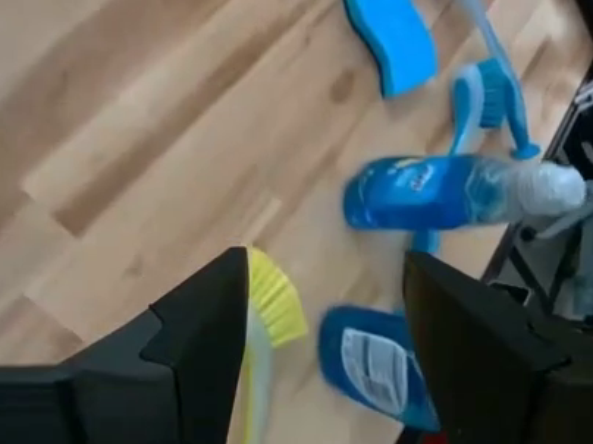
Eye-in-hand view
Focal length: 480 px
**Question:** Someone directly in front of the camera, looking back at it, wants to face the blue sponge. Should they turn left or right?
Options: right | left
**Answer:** left

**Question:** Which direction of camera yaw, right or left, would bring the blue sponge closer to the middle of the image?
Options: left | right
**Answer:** right

